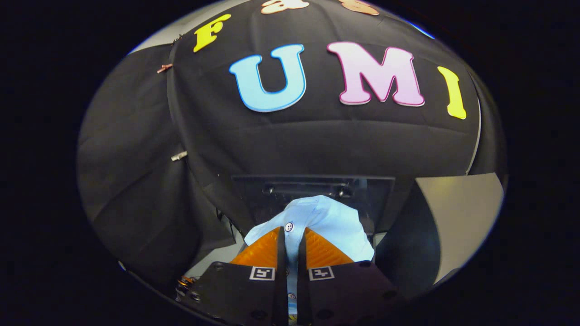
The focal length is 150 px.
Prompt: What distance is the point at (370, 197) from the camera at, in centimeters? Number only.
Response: 25.9

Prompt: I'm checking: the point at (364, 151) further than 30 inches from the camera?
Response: No.

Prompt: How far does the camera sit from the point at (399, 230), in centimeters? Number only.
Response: 22.4

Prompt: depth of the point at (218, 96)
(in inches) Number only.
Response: 21.5

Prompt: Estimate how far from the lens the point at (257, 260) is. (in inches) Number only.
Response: 3.1

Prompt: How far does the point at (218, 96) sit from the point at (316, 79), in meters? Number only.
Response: 0.448

